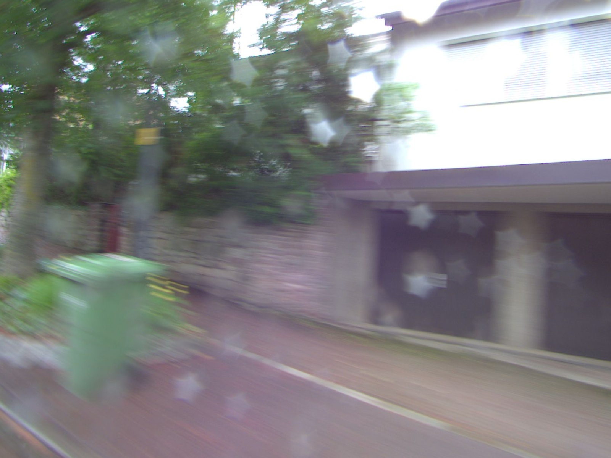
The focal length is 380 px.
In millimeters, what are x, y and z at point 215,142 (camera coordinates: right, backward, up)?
(-1954, -8344, 1812)

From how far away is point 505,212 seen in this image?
6.73 metres

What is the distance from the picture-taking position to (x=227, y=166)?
7.73m

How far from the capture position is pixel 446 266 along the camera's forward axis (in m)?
7.08

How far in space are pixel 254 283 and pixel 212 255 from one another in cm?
142

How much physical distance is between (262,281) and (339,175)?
305 cm

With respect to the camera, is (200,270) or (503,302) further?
(200,270)

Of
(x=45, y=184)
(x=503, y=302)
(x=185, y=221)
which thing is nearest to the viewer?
(x=45, y=184)

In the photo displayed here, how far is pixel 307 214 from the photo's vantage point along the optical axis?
738 centimetres

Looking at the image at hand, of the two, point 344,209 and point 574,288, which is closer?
point 574,288

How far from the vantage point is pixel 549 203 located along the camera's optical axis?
641cm

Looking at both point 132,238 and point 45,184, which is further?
point 132,238

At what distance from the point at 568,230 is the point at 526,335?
1.89 m

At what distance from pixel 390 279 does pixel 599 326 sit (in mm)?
3504

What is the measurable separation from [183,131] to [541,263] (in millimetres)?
7680

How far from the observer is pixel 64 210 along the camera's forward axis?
13.3 meters

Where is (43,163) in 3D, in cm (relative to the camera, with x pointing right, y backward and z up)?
(-392, -582, 95)

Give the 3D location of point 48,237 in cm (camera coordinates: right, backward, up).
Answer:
(-912, -1370, -29)

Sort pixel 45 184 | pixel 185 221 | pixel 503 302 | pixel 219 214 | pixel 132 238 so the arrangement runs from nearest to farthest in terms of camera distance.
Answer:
1. pixel 45 184
2. pixel 503 302
3. pixel 219 214
4. pixel 185 221
5. pixel 132 238

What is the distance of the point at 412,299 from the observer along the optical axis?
7.34 m

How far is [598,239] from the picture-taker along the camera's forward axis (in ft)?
19.8

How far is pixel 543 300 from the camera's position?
637 centimetres

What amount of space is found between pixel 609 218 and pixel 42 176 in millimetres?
8942
